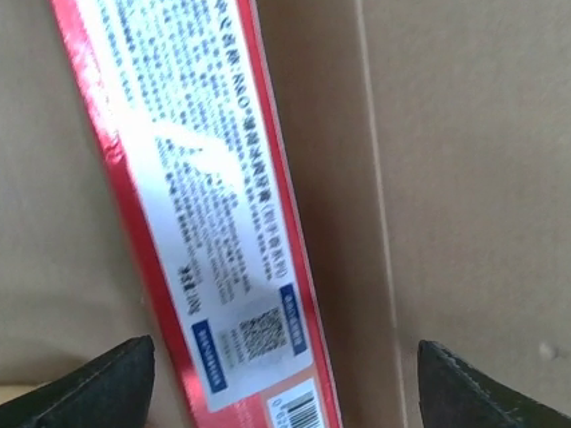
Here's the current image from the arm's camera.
how far left-right is the long red carton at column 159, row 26 relative to the hand
No need to be exact.

0.03 meters to the left.

How far does the hand need to go straight ahead to be even with the box at column 429, row 90? No need to be exact.

0.04 meters.

The box at column 429, row 90, left of the hand or right of it?

Right.

